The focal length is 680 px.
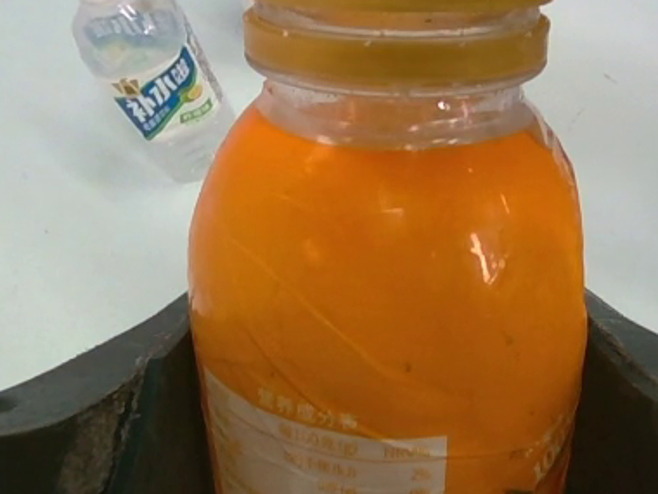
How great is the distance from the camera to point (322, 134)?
0.278ft

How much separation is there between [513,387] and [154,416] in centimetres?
4.7

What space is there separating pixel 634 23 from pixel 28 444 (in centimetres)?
58.4

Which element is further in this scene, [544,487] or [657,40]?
[657,40]

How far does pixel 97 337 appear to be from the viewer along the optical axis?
1.641ft

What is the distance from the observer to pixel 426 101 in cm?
8.1

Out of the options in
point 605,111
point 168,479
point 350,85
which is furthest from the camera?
point 605,111

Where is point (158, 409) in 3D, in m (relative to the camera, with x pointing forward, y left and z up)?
(0.096, 0.023, -0.022)

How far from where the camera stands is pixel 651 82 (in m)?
0.507

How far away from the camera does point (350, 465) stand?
90mm

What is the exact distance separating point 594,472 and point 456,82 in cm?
6.4

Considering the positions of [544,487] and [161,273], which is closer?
[544,487]

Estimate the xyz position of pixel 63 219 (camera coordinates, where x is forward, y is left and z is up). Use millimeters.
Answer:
(547, 205, 22)

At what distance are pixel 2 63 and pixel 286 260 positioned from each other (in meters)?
0.638

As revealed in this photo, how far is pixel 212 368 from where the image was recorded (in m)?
0.099

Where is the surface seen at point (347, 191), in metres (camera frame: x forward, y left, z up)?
(0.082, -0.002, 0.007)

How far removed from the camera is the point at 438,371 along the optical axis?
84 millimetres

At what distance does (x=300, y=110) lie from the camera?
0.281 ft

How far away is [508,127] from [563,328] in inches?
1.11

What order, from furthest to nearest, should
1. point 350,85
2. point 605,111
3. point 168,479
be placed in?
point 605,111 > point 168,479 > point 350,85

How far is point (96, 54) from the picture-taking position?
0.418 m

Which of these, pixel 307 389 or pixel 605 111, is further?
pixel 605 111

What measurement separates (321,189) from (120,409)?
0.035 meters
